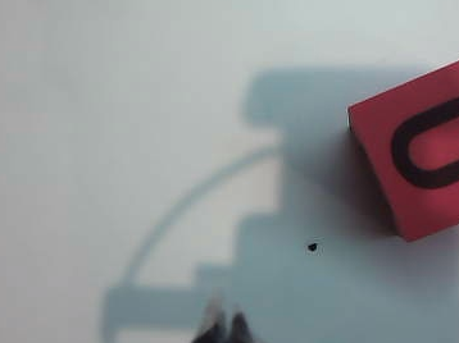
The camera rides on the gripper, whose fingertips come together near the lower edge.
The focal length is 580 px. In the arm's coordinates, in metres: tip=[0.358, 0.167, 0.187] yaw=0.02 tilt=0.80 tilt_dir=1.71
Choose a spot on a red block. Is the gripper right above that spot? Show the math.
Red block: pixel (442, 137)
Spot straight below the gripper: (308, 277)
Error right in the picture ≈ 0.050 m
Error up in the picture ≈ 0.049 m
Picture right, in the arm's axes = (cos(yaw), sin(yaw)) = (cos(0.02), sin(0.02)) = (1.000, 0.020)
Picture up, in the arm's axes = (-sin(yaw), cos(yaw)) = (-0.020, 1.000)
Move = error right × picture right + error up × picture up = 0.050 × (1.000, 0.020) + 0.049 × (-0.020, 1.000) = (0.049, 0.050) m
Goal = tip + move = (0.358, 0.167) + (0.049, 0.050) = (0.407, 0.217) m
Distance to move = √(0.049² + 0.050²) = 0.070 m
Lined up (within 0.02 m)? 0.070 ≥ 0.02, so no
